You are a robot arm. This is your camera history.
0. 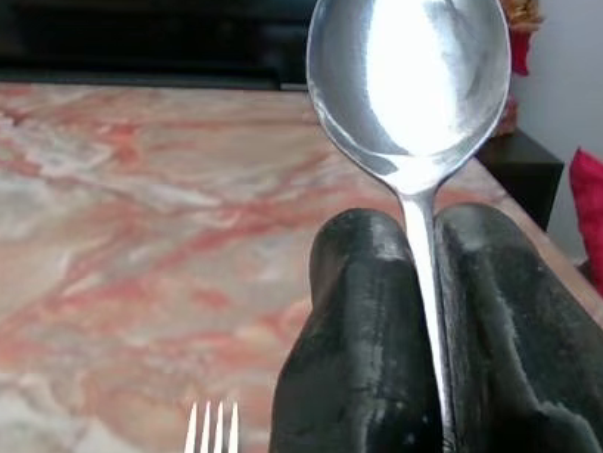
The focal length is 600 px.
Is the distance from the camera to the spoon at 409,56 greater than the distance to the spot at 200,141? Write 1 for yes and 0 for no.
0
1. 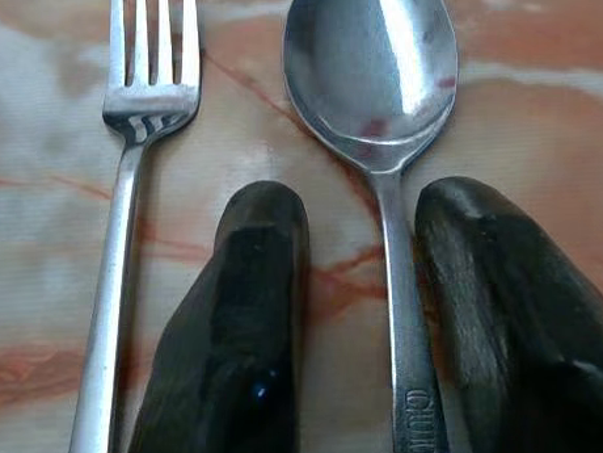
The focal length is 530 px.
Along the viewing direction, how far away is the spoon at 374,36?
5.1 inches.
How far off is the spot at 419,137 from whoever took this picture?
4.9 inches.
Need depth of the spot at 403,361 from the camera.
3.6 inches.
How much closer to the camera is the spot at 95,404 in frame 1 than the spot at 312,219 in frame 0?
15.5 inches.
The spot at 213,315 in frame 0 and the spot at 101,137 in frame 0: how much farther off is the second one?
11.0 inches.
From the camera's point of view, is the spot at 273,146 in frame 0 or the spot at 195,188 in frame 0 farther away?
The spot at 273,146 in frame 0.
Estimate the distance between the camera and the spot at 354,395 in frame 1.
3.5 inches.
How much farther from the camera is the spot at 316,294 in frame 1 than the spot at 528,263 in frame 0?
1.0 inches.
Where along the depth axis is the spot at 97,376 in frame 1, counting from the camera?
3.6 inches.
